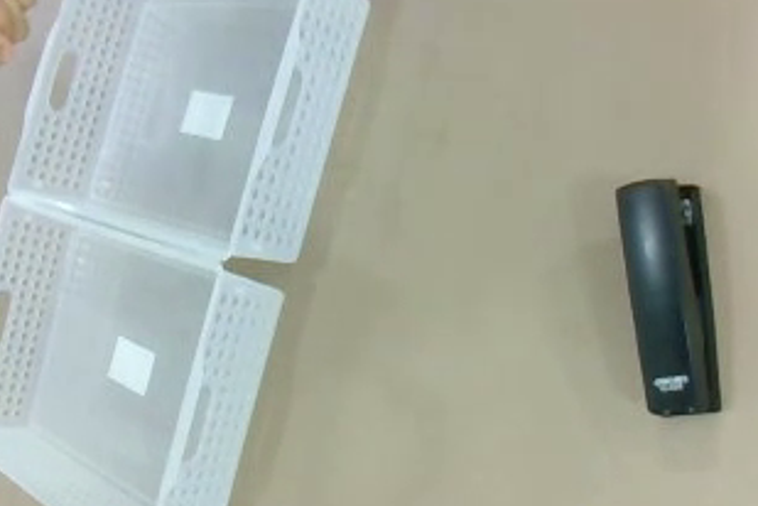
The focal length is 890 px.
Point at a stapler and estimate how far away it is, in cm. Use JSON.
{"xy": [668, 327], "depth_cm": 40.5}
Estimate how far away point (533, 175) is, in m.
0.510
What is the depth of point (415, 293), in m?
0.548
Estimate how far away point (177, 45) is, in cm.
72.4
